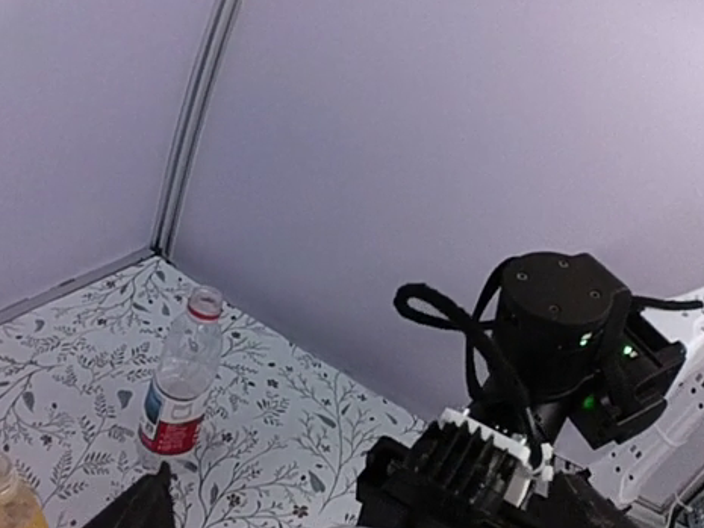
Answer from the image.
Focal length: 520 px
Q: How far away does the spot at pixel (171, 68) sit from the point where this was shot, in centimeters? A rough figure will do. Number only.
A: 71
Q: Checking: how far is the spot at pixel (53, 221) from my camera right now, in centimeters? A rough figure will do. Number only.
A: 64
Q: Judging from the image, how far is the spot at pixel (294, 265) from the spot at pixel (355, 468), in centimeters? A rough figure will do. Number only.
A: 34
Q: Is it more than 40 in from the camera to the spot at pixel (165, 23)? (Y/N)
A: N.
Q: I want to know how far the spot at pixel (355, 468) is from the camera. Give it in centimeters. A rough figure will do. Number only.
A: 62
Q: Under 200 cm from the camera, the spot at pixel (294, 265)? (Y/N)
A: Y.
